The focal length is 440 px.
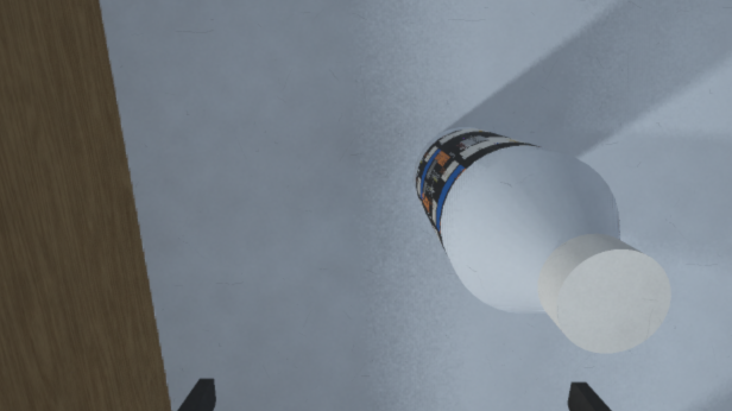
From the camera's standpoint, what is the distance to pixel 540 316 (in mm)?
319

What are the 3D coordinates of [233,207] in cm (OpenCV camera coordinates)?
(-9.1, 0.1, 29.9)

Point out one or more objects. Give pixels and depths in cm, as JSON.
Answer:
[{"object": "bottle", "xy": [534, 234], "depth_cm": 13.7}]

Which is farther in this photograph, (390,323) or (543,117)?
(390,323)

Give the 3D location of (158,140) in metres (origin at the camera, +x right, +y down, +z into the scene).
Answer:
(-0.136, -0.042, 0.288)

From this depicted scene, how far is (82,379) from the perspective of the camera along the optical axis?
66.5cm

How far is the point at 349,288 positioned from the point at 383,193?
0.074 m

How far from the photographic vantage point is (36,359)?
57.6cm

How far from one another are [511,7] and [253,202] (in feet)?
0.677

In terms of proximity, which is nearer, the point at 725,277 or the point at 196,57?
the point at 196,57

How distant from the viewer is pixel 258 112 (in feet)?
0.930

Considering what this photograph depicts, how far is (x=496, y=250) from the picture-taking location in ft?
0.484

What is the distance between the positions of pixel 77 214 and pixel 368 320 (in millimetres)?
569

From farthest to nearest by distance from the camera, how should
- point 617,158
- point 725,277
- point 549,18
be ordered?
point 725,277 > point 617,158 > point 549,18

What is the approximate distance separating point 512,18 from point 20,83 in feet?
2.029

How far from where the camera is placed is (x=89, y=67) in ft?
2.342

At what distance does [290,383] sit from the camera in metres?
0.333

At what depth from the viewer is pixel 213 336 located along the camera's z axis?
323mm
